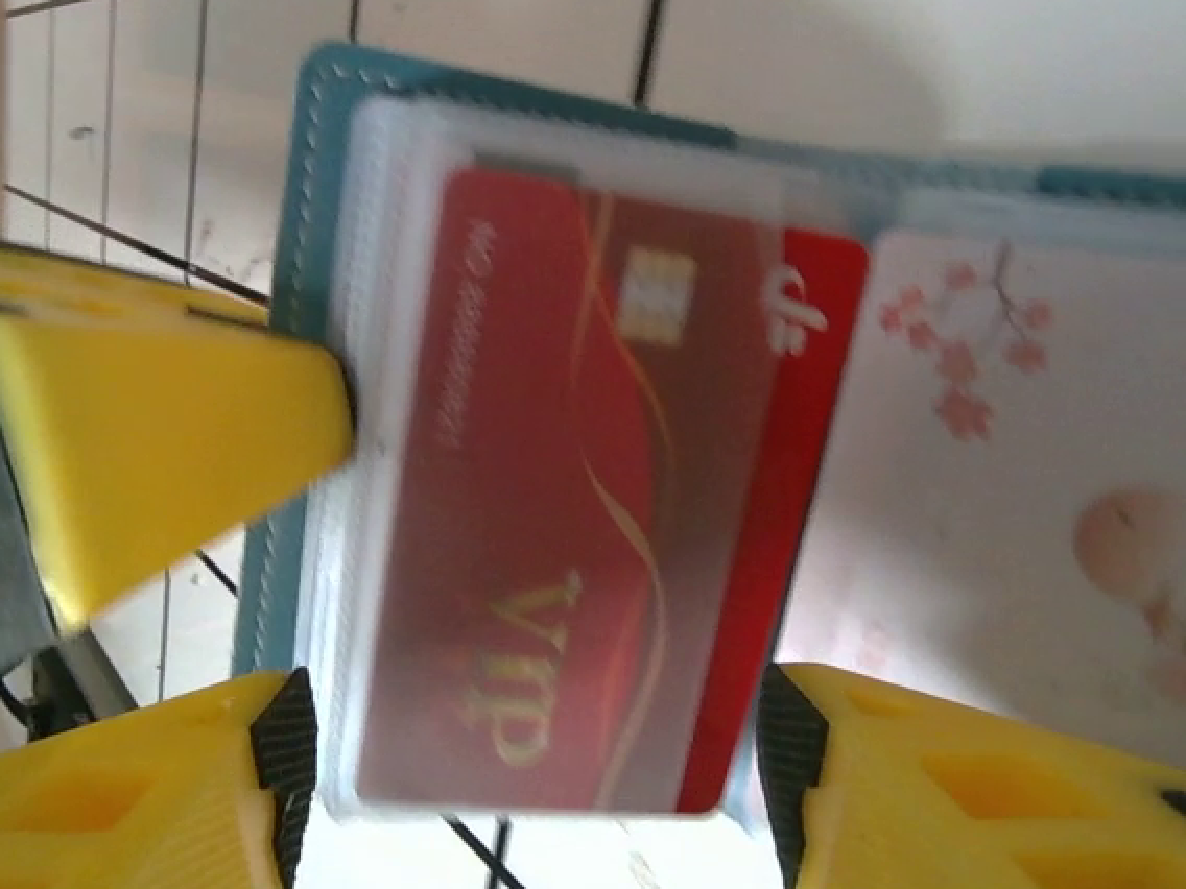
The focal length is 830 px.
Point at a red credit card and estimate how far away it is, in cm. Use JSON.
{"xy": [604, 362], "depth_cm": 10.2}
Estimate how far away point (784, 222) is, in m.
0.10
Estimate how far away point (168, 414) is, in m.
0.09
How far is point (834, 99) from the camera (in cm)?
11.7
